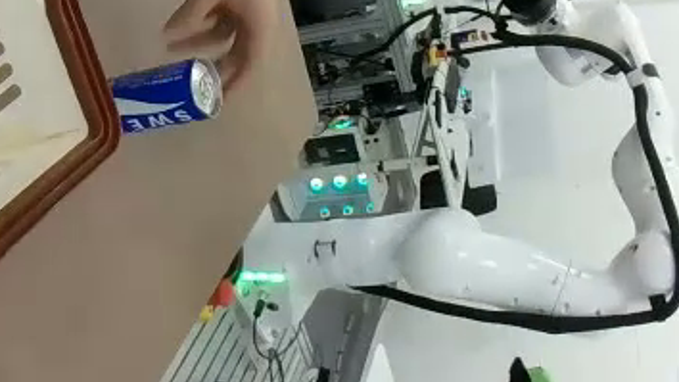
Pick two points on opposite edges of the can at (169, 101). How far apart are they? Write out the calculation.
Physical size ≈ 5.0 cm
Edge pixels: (161, 66), (175, 123)
Size in pixels = √((175 - 161)² + (123 - 66)²) = 59 px
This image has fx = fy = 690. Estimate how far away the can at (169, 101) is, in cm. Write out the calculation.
Depth = focal length × physical size / size in pixels = 690 × 5.0 / 59 = 58.5 cm
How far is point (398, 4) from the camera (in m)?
2.552
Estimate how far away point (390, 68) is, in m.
2.821
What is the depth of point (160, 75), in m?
0.559
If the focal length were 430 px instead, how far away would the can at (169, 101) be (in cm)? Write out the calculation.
Depth = focal length × physical size / size in pixels = 430 × 5.0 / 59 = 36.4 cm
